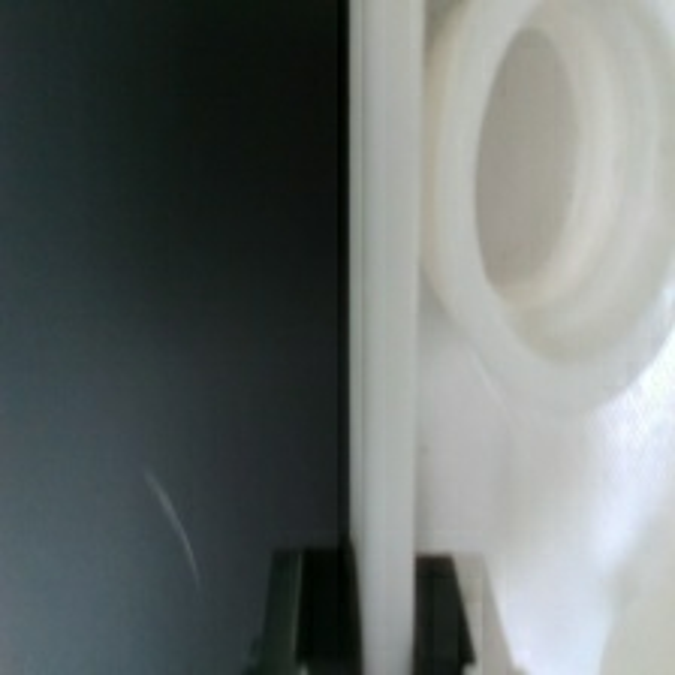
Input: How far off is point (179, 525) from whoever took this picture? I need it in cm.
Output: 13.2 centimetres
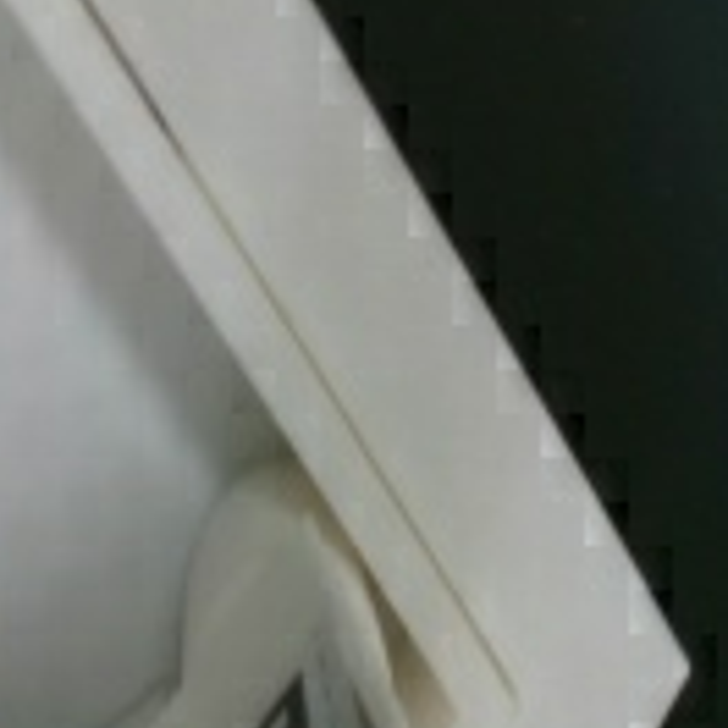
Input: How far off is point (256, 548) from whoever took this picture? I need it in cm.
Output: 13.4 centimetres
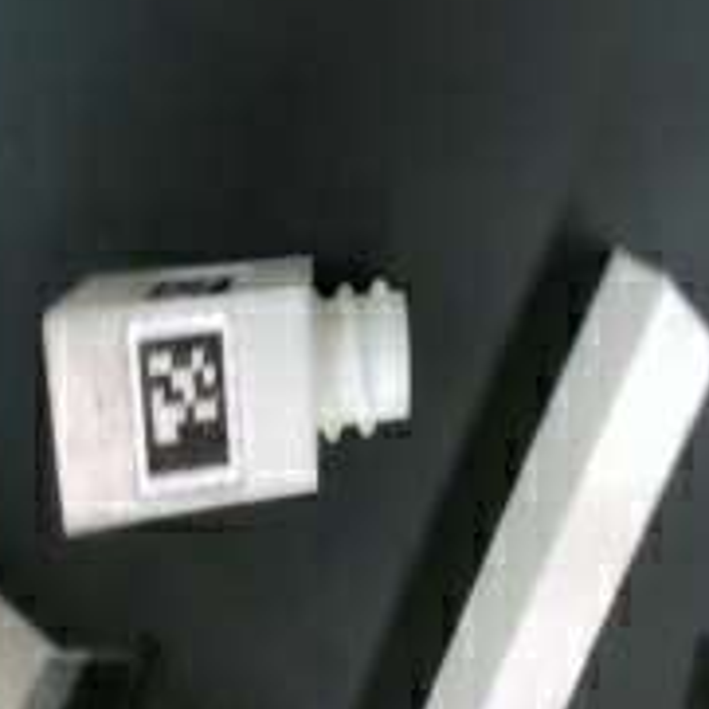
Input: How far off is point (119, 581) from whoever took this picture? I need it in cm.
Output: 19.0 centimetres
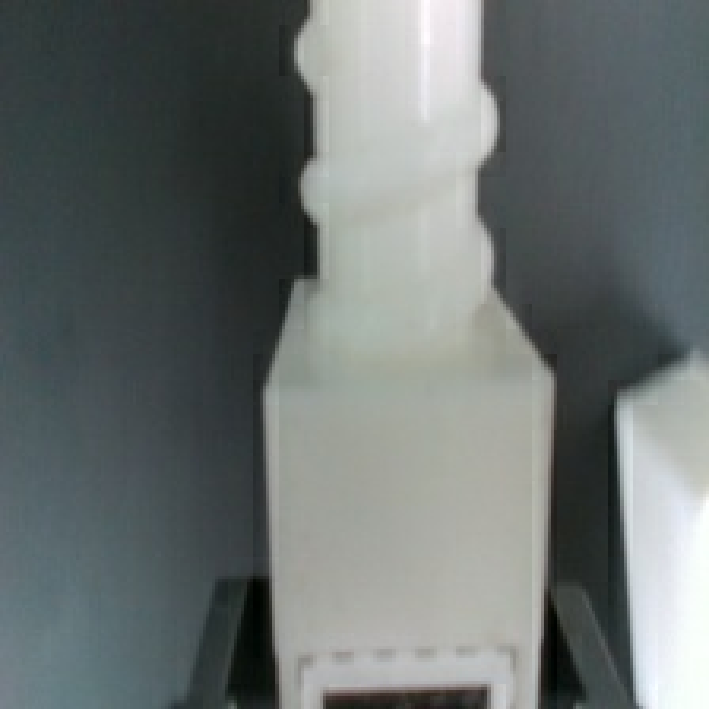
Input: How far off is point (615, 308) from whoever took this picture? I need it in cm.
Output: 11.9 centimetres
